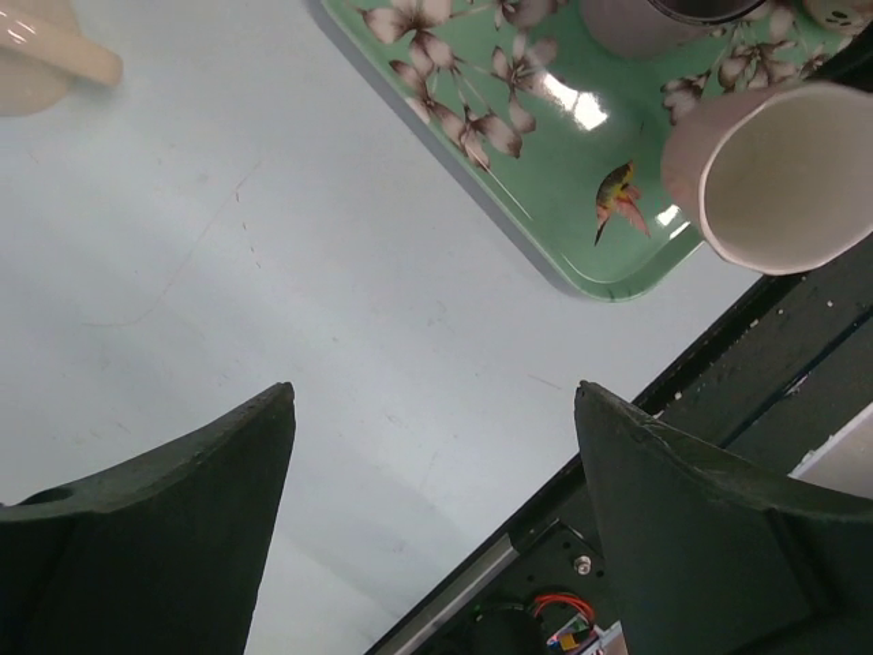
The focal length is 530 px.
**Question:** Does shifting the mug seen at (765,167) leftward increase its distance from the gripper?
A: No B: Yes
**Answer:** A

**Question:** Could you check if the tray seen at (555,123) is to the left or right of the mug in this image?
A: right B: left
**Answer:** B

